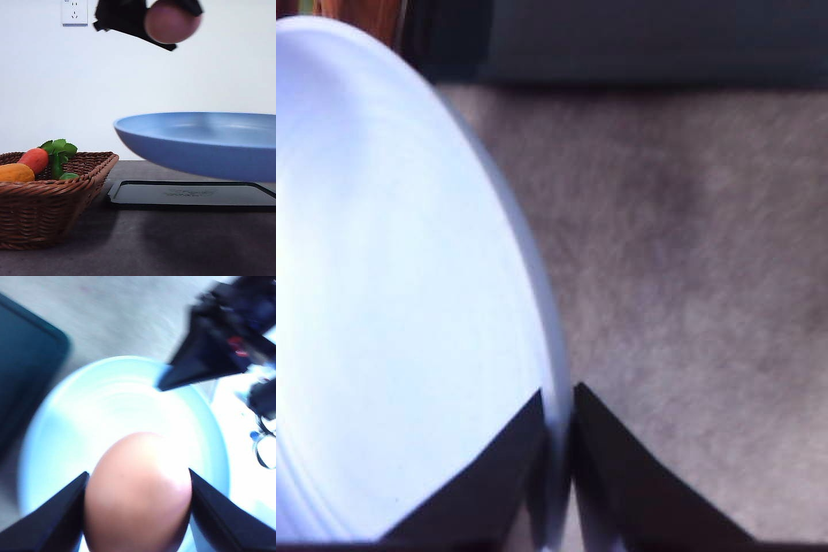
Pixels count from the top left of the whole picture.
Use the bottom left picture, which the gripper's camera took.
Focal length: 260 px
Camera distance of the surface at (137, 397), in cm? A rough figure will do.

26 cm.

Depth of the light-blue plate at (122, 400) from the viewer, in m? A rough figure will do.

0.26 m.

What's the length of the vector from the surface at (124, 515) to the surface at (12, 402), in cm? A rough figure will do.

26 cm.

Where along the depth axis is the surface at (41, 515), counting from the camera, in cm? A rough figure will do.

8 cm.

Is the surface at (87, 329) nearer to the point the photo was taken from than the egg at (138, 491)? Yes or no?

No.

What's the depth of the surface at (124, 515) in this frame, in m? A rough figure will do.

0.09 m.

